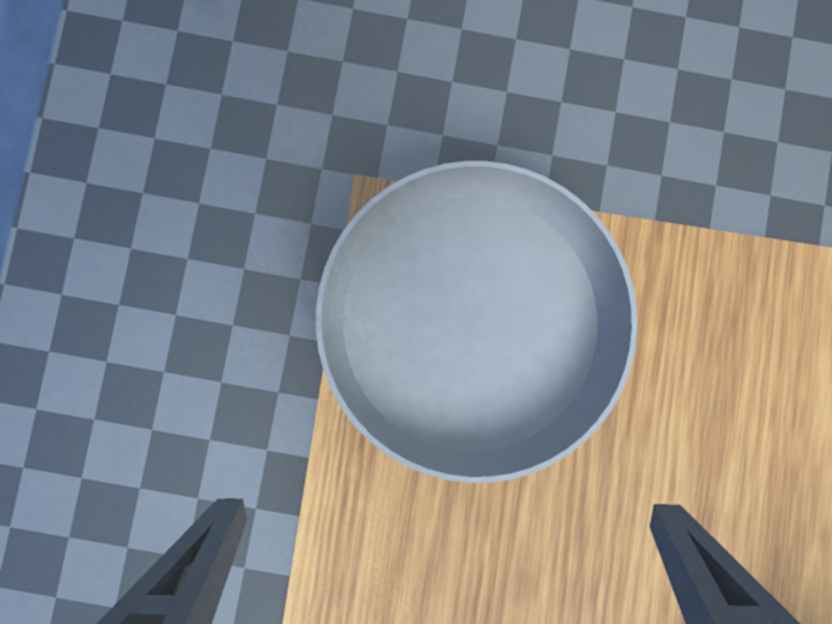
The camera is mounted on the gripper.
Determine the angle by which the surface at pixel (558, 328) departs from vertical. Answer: about 90 degrees
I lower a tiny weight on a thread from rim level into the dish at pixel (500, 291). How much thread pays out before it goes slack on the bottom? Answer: about 1.7 cm
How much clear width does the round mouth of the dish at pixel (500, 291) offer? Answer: about 8.7 cm
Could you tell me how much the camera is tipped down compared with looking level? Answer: about 86 degrees
